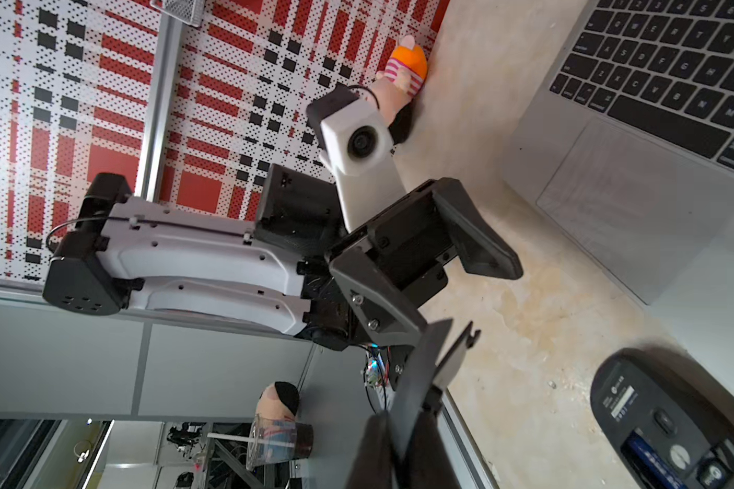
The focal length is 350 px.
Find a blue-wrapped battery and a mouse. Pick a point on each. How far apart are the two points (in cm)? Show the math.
Blue-wrapped battery: at (654, 469), depth ≈ 19.6 cm
Mouse: at (673, 443), depth ≈ 18.4 cm
Offset in the image plane ≈ 2.0 cm
Depth offset = 19.6 − 18.4 = 1.2 cm
Distance = √(offset in the image plane² + depth offset²) = √(2.0² + 1.2²) = 2.3 cm
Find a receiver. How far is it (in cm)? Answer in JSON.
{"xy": [711, 476], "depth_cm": 16.7}
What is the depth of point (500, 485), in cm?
31.3
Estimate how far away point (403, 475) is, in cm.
7.4
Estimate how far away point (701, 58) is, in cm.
23.3
